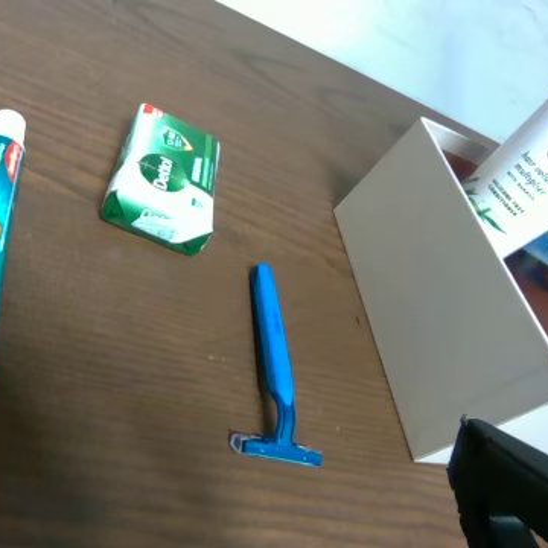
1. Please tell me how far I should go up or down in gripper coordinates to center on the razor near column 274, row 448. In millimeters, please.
It's 92 mm down.
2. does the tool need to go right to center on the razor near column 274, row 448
yes
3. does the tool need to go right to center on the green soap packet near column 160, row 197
no
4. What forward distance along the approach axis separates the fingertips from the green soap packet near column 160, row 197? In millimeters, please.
Looks like 176 mm.
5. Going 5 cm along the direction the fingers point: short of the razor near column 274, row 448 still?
yes
